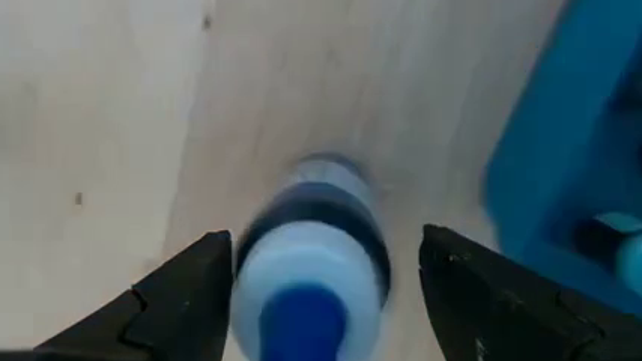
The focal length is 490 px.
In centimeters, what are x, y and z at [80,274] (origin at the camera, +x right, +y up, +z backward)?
(-9.5, -3.7, -18.6)

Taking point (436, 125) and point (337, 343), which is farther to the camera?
point (436, 125)

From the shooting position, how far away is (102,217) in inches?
7.14

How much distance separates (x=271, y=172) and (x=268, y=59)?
40 millimetres

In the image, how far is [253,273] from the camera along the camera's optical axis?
0.268 ft

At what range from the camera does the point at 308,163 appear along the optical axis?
166 mm

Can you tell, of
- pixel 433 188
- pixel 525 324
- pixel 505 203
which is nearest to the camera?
pixel 525 324

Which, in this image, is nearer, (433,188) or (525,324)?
(525,324)

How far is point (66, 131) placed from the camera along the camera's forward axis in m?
0.176

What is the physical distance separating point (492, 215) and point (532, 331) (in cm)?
9.7

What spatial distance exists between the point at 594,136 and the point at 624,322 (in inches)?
4.65

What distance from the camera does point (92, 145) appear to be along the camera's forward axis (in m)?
0.176

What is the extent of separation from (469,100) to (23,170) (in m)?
0.168

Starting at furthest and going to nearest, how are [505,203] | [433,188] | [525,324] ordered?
[433,188]
[505,203]
[525,324]

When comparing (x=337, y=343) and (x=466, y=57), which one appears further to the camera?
(x=466, y=57)

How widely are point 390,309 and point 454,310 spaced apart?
95 mm

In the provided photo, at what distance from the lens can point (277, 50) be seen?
169 mm

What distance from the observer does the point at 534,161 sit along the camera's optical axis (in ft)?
0.487

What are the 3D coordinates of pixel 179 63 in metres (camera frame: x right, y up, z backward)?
(-0.051, 0.042, -0.170)

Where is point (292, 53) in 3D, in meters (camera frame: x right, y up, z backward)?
(-0.010, 0.045, -0.169)

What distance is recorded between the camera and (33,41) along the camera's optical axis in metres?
0.170

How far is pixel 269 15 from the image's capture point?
0.167 metres
